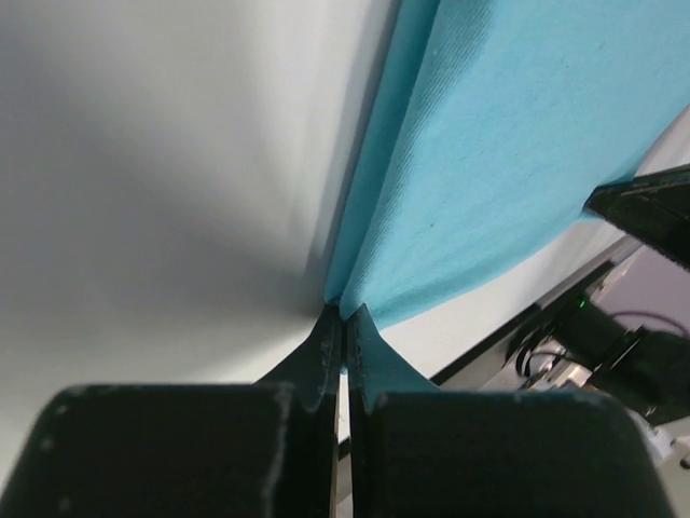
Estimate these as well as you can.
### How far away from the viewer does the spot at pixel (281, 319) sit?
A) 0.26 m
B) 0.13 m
B

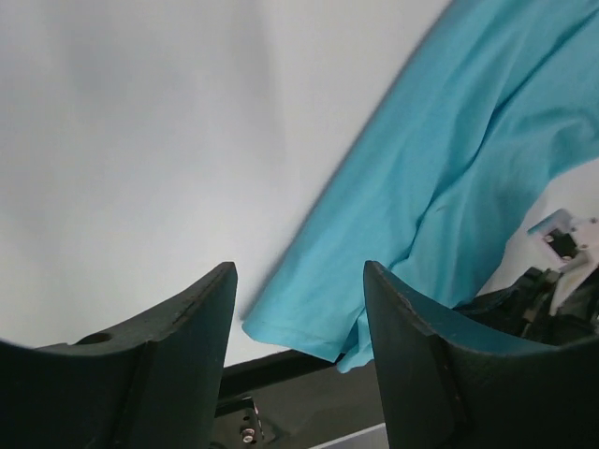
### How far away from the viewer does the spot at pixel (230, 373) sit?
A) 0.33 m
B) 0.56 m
A

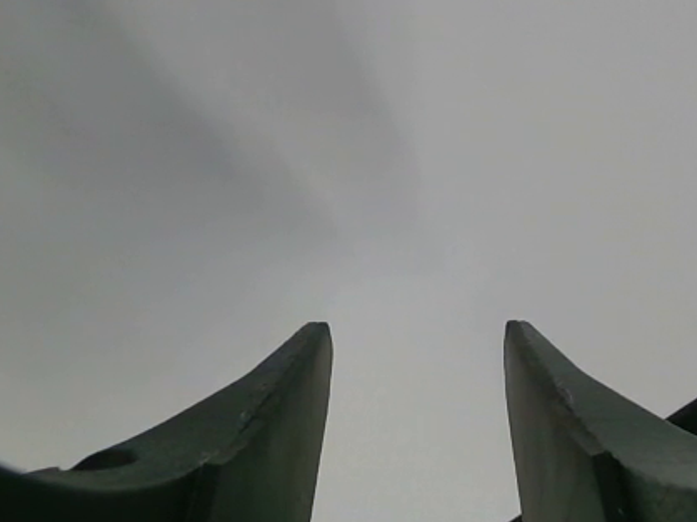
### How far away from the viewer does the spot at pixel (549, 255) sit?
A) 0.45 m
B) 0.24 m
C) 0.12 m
B

